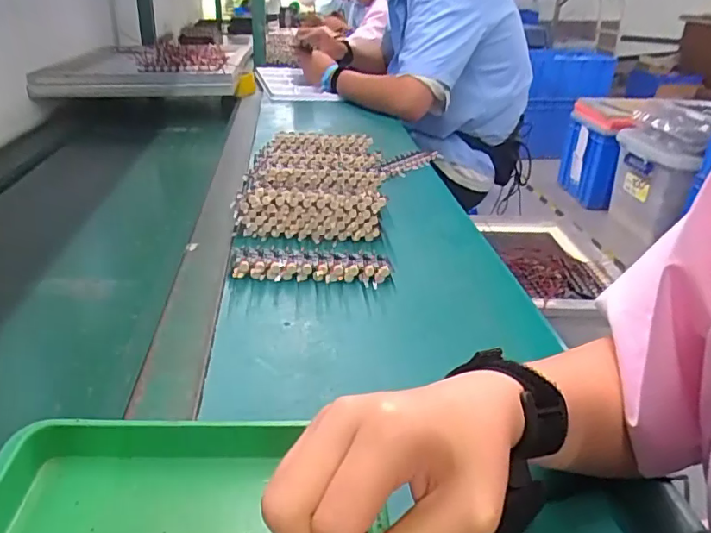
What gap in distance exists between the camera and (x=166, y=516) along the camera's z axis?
28.8 cm

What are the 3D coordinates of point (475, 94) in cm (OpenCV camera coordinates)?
(27.7, -40.0, 127.4)

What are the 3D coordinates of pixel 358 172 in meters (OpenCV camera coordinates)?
(0.003, -0.123, 0.710)

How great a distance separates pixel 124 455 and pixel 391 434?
0.208m

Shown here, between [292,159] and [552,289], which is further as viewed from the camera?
[552,289]

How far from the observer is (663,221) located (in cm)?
216.4

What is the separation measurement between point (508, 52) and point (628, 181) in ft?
4.635

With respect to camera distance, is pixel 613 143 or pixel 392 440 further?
pixel 613 143

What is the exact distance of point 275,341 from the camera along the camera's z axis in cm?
45.0

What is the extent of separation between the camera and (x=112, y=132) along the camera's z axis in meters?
1.055

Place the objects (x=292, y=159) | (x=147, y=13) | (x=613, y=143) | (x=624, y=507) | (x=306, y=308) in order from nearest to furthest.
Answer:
(x=624, y=507), (x=306, y=308), (x=292, y=159), (x=147, y=13), (x=613, y=143)

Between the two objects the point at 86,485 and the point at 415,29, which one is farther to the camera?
the point at 415,29

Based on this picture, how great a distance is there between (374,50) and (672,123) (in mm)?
1314

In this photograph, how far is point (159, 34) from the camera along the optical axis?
2304 mm

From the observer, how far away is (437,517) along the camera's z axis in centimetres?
20.0

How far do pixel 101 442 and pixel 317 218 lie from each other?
36.2 cm

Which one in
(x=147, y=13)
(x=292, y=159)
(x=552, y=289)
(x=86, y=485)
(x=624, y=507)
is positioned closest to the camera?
(x=86, y=485)

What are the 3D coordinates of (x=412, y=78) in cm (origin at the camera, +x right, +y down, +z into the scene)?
(11.9, -39.7, 115.0)

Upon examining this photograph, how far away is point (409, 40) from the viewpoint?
45.96 inches

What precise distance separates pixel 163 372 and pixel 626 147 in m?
2.320

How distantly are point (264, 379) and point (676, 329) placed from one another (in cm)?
26.5

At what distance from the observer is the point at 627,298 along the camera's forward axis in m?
0.335

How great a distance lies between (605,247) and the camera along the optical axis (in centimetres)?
231.6
